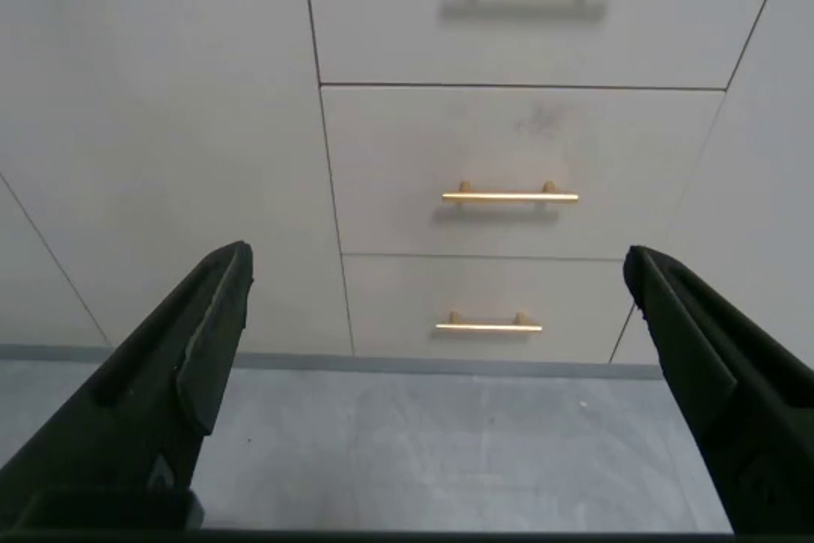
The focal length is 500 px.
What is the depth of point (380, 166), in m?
0.56
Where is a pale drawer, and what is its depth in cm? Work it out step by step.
Location: (608, 142)
Edge pixels: (334, 170), (691, 174)
Size in the image = sqrt((691 - 334)^2 + (174 - 170)^2) = 357 px
True size: about 41.1 cm
Distance = focal length * true size / size in the image = 500 * 41.1 / 357 = 57.6 cm
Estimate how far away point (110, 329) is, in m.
0.80
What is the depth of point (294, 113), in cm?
52.4
